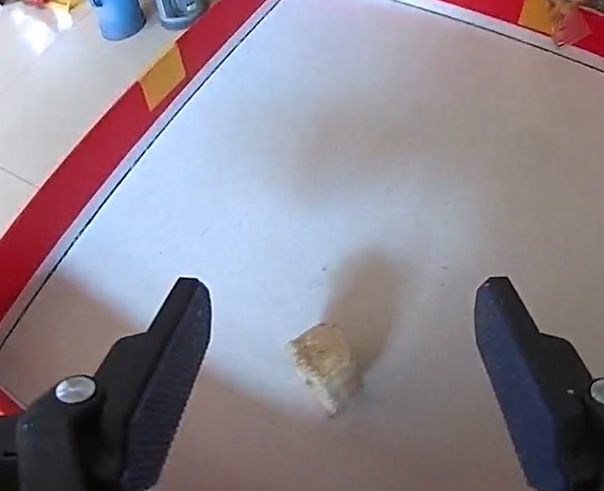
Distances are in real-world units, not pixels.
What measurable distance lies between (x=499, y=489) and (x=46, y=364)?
0.147m

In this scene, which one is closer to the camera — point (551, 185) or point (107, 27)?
point (551, 185)

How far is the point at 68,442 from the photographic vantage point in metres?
0.069

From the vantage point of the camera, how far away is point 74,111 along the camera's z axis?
137.1 cm

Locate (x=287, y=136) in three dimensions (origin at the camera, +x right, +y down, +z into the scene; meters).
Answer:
(-0.006, -0.043, 0.206)

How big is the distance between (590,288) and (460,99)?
10.0cm

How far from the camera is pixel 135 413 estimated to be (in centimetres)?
7.6

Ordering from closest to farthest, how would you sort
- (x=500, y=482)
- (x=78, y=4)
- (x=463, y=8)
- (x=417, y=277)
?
1. (x=500, y=482)
2. (x=417, y=277)
3. (x=463, y=8)
4. (x=78, y=4)

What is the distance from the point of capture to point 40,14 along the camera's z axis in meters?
1.695

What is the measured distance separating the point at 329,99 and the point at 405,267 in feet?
0.275

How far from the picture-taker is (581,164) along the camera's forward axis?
196 mm

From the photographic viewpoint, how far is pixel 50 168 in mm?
1268

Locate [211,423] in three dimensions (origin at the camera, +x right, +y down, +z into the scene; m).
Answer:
(-0.027, 0.054, 0.152)

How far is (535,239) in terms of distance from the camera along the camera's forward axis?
7.05 inches

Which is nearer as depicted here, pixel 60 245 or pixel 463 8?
pixel 60 245

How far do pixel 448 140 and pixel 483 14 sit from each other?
0.088m

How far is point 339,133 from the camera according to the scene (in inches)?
8.12

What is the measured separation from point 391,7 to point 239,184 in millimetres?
133

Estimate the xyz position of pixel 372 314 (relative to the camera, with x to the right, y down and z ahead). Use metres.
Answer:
(0.022, 0.022, 0.167)

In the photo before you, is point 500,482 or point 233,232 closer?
point 500,482

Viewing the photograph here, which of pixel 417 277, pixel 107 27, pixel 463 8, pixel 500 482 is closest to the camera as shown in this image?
pixel 500 482

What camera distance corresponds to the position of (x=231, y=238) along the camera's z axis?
0.603 feet

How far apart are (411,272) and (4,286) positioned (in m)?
0.139
